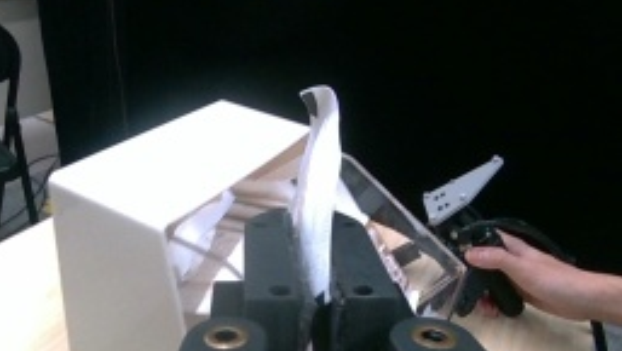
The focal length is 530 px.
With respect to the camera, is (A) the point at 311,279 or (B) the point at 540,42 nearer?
(A) the point at 311,279

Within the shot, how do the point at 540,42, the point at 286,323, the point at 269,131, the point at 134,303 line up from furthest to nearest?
the point at 540,42 > the point at 269,131 > the point at 134,303 > the point at 286,323

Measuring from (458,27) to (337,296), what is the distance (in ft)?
3.19

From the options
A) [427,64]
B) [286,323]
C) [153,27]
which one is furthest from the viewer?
[153,27]

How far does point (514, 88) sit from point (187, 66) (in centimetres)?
83.9

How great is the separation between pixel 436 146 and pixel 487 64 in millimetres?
176

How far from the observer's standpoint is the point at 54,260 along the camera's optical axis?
21.17 inches

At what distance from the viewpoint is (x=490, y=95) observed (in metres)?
0.98

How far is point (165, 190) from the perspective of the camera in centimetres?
22.1

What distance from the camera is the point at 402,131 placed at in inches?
43.01

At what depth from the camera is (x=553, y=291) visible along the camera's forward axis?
52.0cm

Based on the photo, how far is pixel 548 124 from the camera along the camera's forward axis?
93.5 cm

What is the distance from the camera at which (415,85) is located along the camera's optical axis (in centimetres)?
105.4

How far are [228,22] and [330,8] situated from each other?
0.972 feet

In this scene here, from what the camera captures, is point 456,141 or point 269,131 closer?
point 269,131

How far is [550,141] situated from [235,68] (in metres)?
0.73

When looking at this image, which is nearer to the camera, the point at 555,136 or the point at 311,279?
the point at 311,279

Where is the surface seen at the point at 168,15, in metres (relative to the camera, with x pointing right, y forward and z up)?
(-0.385, 1.411, 0.427)

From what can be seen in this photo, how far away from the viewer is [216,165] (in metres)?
0.25

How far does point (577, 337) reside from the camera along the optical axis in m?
0.59

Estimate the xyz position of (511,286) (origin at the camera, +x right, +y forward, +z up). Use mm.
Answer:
(209, 570, -118)

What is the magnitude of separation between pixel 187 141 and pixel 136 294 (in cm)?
8.6

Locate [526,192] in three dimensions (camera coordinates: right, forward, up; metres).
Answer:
(0.379, 0.983, -0.033)
